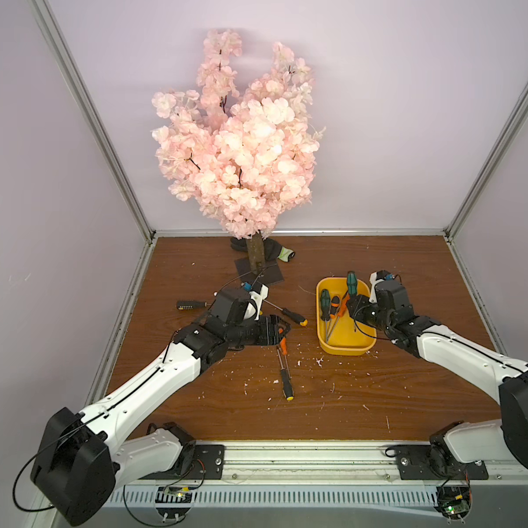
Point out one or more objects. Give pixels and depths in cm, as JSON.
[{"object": "small orange black screwdriver", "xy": [334, 304], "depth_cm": 100.2}, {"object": "black yellow-striped screwdriver", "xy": [289, 393], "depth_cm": 83.2}, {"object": "pink artificial blossom tree", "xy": [245, 157], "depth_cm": 62.6}, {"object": "black screwdriver yellow cap", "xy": [304, 322], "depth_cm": 96.6}, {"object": "black green work glove", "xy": [273, 251], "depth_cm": 115.3}, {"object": "black yellow stubby screwdriver", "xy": [181, 306], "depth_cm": 100.4}]
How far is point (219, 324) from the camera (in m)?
0.614
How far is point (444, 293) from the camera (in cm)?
105.7
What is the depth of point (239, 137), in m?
0.605
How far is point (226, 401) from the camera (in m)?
0.845
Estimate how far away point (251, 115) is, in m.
0.564
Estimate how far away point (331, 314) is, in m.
0.985
